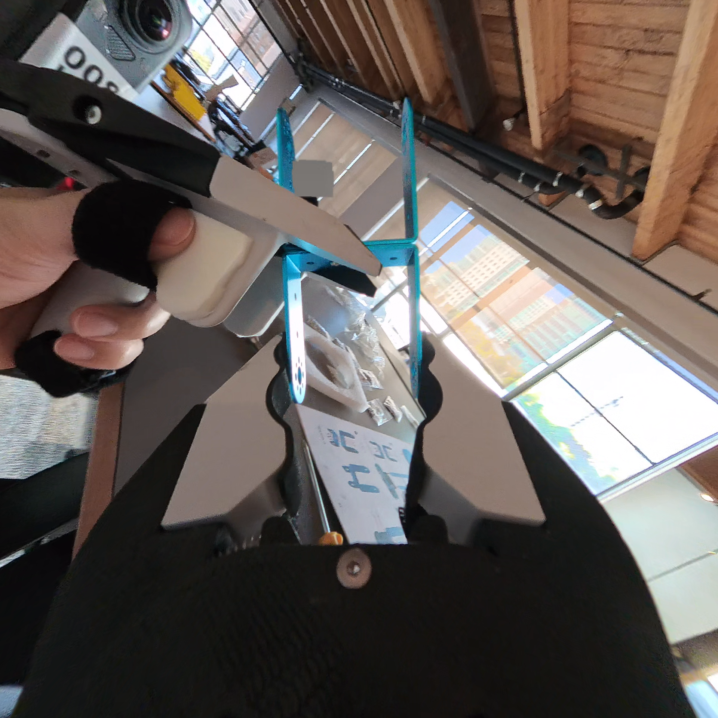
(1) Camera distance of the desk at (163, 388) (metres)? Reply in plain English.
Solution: The desk at (163, 388) sits 0.189 metres from the camera.
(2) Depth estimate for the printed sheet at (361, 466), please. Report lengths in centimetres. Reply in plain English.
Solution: The printed sheet at (361, 466) is at a depth of 31.4 centimetres.
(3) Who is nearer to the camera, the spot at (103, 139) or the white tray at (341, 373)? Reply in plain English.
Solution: From the camera's viewpoint, the closer of the spot at (103, 139) and the white tray at (341, 373) is the spot at (103, 139).
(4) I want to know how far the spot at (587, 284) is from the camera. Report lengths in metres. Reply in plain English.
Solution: In this image, the depth of the spot at (587, 284) is roughly 3.199 metres.
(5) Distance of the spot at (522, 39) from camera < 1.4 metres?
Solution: no
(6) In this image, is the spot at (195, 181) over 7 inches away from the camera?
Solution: no
